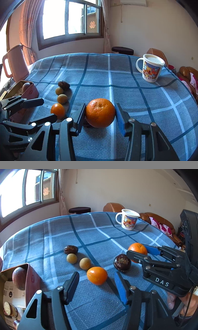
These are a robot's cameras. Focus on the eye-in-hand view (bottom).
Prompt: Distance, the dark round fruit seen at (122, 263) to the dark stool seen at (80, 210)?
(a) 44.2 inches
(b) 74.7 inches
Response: b

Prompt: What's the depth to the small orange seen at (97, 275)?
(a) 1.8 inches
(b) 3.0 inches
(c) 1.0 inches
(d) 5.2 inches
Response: d

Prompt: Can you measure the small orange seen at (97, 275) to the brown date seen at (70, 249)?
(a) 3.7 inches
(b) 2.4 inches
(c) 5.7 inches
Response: a

